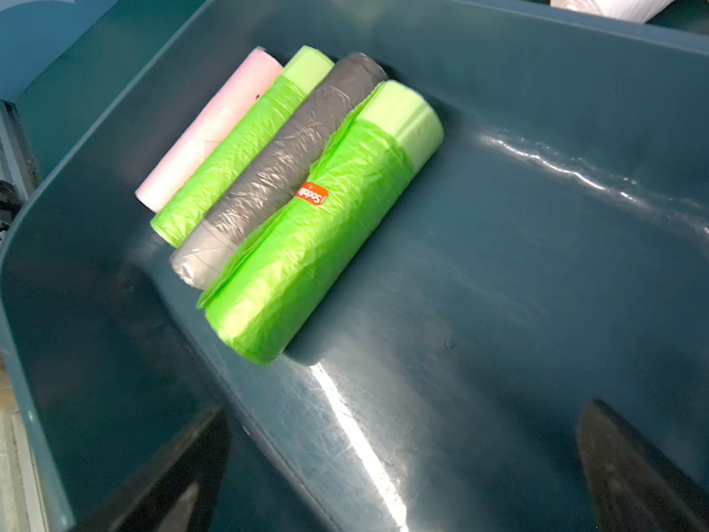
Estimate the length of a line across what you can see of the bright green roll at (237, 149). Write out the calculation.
Physical span ~ 14.9 cm
Edge pixels: (162, 237), (321, 52)
Apparent span = sqrt((321 - 162)**2 + (237 - 52)**2) = 244 px
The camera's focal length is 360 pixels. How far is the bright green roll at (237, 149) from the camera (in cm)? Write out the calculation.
Depth = focal length * physical span / apparent span = 360 * 14.9 / 244 = 22.0 cm
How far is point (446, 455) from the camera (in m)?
0.158
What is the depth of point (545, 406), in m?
0.153
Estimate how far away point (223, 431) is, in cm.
9.6
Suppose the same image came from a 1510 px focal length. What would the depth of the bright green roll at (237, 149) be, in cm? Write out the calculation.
Depth = focal length * physical span / apparent span = 1510 * 14.9 / 244 = 92.2 cm
